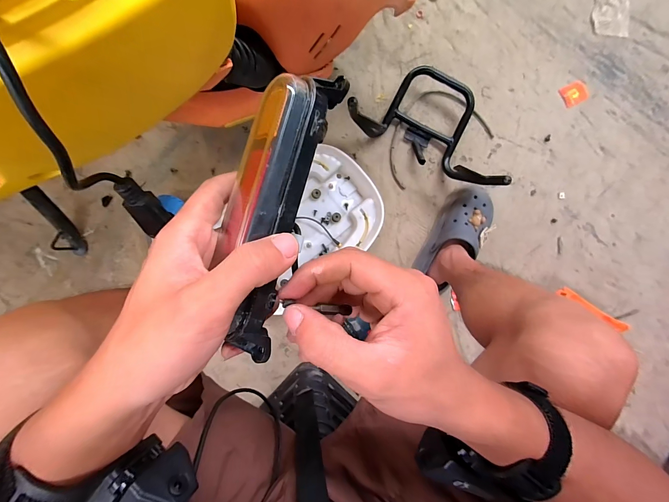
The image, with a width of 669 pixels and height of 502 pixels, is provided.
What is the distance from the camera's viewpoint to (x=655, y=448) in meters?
0.753

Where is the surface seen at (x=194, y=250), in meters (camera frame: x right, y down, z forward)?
(-0.073, 0.000, 0.159)

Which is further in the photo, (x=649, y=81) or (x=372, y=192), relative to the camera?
(x=649, y=81)

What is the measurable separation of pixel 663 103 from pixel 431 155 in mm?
656

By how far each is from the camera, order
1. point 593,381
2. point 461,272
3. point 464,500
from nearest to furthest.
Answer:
1. point 593,381
2. point 464,500
3. point 461,272

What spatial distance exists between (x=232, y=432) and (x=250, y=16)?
0.494 metres

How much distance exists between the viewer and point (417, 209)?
708mm

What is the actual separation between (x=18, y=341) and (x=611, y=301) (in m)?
1.073

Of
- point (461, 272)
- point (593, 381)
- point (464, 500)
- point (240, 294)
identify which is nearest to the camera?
point (240, 294)

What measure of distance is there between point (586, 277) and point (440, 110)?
541 millimetres

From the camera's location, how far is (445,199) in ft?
2.330

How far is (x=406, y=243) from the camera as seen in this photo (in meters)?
0.700

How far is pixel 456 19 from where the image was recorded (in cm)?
73.4

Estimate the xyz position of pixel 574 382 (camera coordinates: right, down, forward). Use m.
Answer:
(0.195, 0.107, 0.247)

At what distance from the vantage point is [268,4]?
1.103 ft

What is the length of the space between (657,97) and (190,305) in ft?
3.928

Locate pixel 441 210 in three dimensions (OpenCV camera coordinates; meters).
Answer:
(0.247, -0.093, 0.701)

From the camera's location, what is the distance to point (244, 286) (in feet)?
0.451

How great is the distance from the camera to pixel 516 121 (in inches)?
29.35

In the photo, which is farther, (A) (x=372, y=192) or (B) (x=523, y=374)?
(A) (x=372, y=192)

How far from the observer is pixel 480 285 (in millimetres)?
450

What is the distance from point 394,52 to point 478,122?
0.257 metres

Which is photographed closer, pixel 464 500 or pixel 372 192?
pixel 464 500
